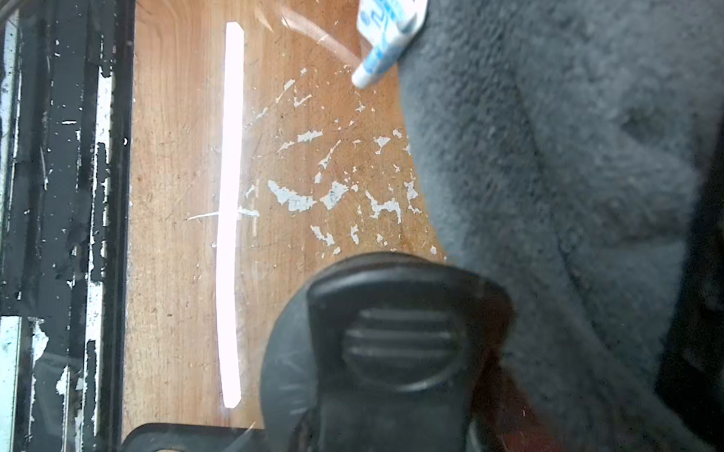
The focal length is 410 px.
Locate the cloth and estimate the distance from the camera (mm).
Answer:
(578, 146), 73 mm

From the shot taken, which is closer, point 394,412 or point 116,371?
point 394,412

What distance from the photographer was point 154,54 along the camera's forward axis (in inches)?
12.57

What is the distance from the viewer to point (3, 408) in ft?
0.945

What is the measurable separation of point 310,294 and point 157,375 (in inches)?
10.76

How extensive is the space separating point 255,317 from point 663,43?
296 millimetres

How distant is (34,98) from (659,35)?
379 mm

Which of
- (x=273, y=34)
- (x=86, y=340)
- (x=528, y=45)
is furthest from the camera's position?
(x=273, y=34)

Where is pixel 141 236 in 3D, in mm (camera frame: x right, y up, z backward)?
(-158, -6, -308)

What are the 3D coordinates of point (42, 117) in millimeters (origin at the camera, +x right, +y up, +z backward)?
(-229, 74, -306)

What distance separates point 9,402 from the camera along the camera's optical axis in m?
0.289

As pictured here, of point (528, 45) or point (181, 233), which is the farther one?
point (181, 233)

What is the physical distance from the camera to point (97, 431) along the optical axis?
0.294 metres

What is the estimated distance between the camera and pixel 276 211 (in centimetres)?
32.2

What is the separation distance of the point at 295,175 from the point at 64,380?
20.0cm

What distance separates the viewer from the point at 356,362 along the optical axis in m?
0.079

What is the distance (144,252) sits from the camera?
308mm

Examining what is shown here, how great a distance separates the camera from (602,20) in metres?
0.067
